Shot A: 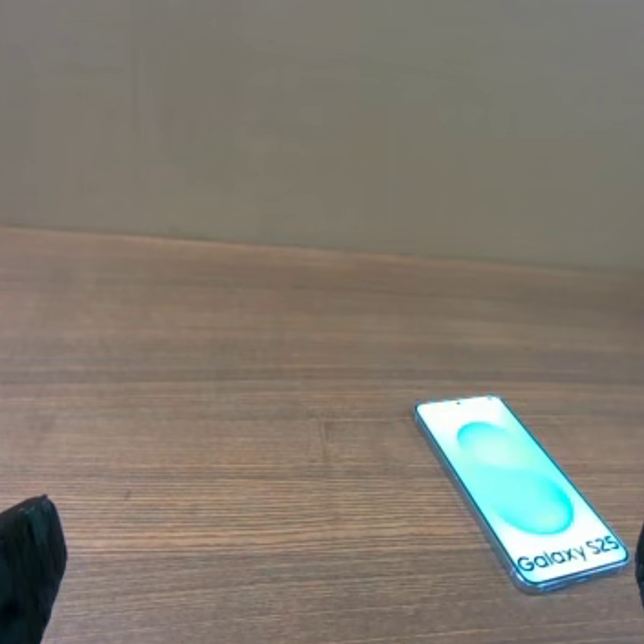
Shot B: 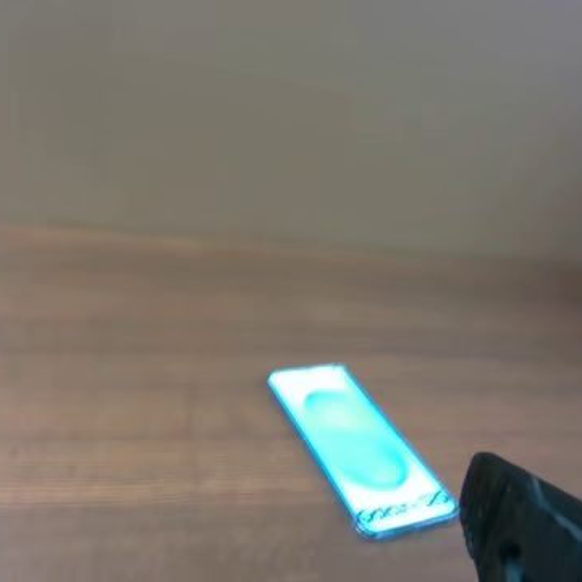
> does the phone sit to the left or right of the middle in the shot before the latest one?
right
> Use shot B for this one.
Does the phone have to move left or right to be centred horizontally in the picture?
left
